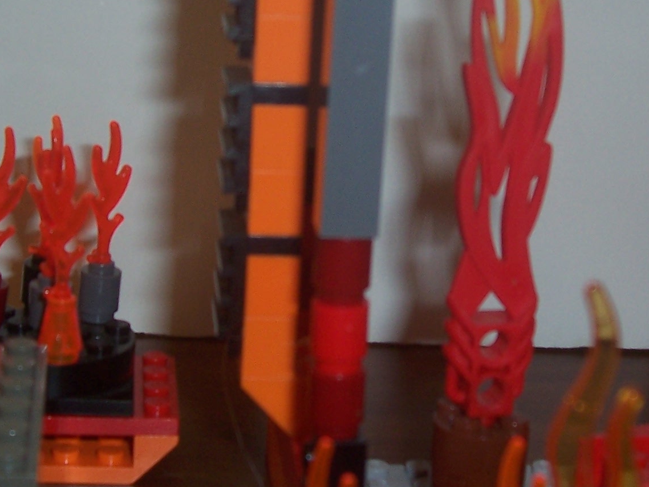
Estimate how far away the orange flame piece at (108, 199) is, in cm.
26.9
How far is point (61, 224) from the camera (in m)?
0.25
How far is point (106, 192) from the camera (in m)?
0.27
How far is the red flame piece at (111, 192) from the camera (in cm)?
26.9
